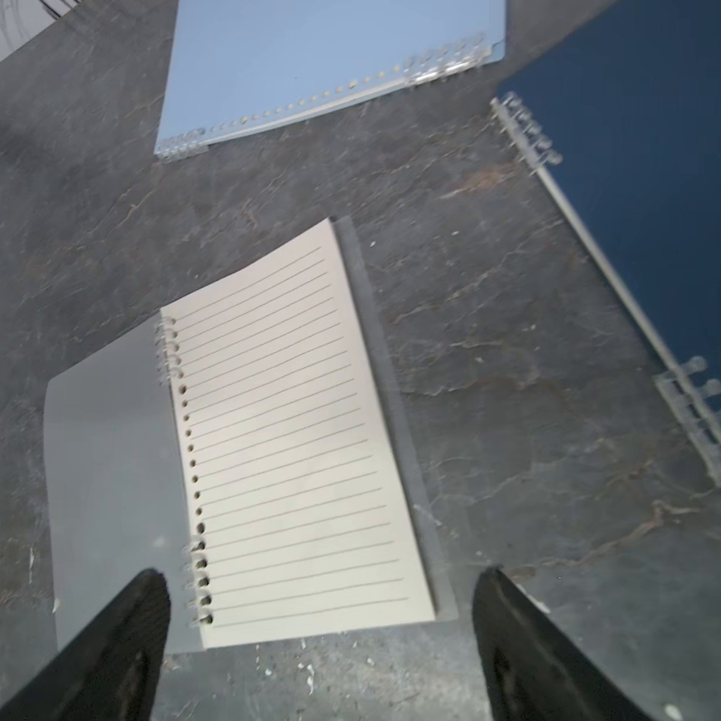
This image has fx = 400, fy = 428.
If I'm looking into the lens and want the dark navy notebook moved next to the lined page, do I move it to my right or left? Right
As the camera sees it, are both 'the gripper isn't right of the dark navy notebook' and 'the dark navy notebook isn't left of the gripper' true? Yes
